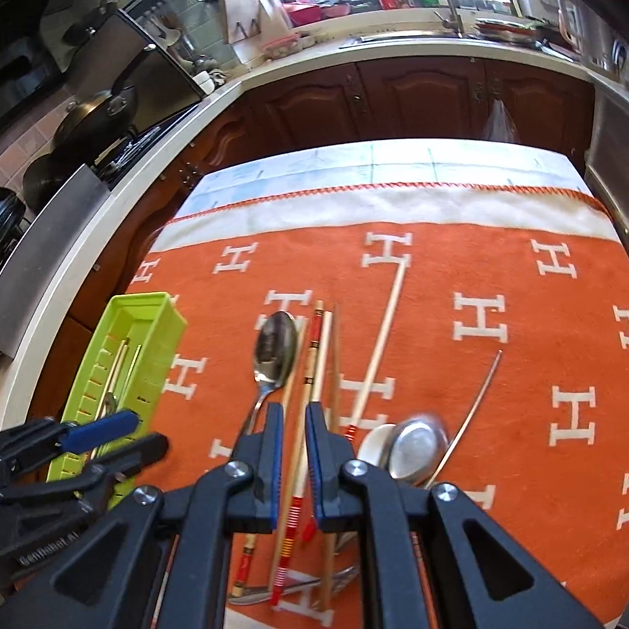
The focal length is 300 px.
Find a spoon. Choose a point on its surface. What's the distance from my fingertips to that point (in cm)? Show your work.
Where the fingertips would meet: pixel (293, 415), depth ≈ 12.9 cm
Spoon: pixel (272, 359), depth ≈ 23.5 cm
Ahead = object depth − fingertip depth = 23.5 − 12.9 = 10.6 cm
Right of the fingertips ≈ -1.6 cm
Down from the fingertips ≈ -1.6 cm
Distance = √(ahead² + right² + down²) = √(10.6² + (-1.6)² + (-1.6)²) = 10.8 cm
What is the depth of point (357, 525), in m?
0.07
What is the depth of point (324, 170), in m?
0.38
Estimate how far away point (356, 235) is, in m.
0.29
